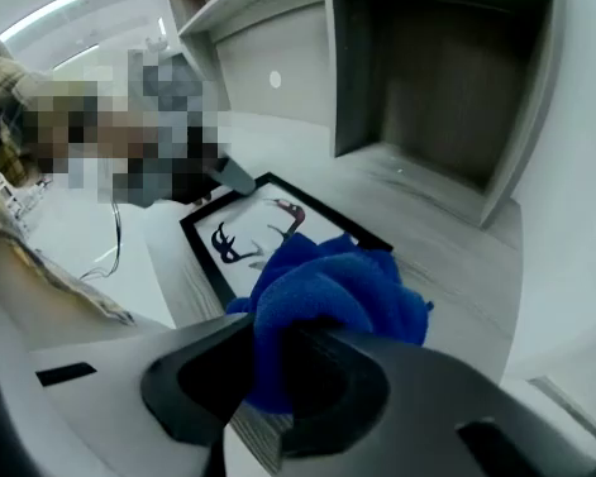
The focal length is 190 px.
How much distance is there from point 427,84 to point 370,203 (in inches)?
9.45

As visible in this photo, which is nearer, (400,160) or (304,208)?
(304,208)

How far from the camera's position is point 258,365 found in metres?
0.089

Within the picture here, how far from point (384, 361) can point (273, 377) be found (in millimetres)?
63

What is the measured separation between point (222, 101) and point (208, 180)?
0.673m

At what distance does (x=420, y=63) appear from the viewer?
0.212 meters

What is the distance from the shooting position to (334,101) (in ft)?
0.799

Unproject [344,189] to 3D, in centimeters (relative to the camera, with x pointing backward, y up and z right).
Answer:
(-26.0, 6.8, 6.7)

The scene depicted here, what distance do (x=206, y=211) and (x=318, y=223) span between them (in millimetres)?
152

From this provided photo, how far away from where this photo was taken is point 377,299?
4.25 inches

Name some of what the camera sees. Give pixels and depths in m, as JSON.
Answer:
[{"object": "cloth", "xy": [328, 285], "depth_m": 0.101}]

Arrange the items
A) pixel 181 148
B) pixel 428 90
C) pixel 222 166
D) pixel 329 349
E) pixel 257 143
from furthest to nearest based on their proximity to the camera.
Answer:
pixel 257 143
pixel 428 90
pixel 222 166
pixel 181 148
pixel 329 349

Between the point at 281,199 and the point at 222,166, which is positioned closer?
the point at 222,166

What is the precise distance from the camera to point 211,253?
202 mm

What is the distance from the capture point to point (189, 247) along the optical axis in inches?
8.26

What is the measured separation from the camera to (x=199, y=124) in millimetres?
151

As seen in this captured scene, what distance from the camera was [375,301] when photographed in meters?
0.108

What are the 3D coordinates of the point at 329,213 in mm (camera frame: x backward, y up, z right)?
(-231, 30, 39)
